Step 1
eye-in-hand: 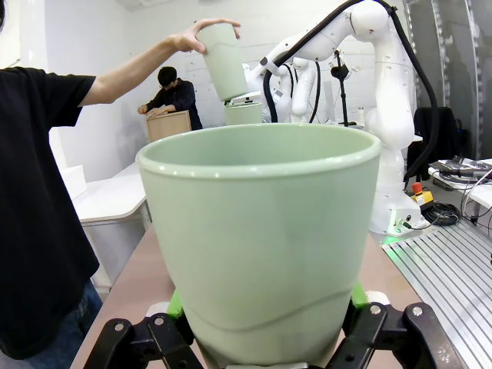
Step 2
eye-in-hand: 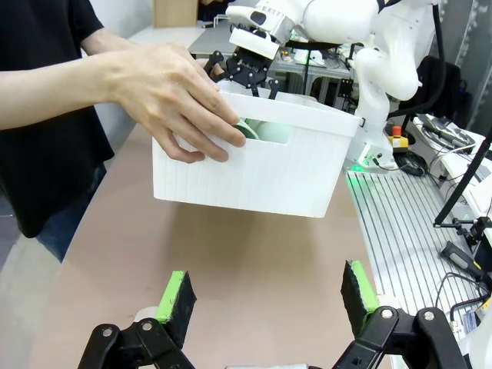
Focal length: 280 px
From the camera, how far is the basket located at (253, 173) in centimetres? 36.2
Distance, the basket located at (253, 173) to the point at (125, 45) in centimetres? 51.0
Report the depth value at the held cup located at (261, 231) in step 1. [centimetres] 6.7
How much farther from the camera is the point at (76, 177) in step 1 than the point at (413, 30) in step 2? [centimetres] 78.2
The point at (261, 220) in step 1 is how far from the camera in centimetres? 6.6
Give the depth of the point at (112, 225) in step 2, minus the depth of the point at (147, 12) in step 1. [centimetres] -245.7
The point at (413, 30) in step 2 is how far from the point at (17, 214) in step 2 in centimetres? 110.5
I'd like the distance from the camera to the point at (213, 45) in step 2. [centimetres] 186.2
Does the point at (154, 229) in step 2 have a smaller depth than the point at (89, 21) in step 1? Yes
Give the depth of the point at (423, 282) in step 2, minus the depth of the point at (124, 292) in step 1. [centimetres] 10.0
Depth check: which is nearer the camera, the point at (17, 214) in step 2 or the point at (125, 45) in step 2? point at (17, 214) in step 2
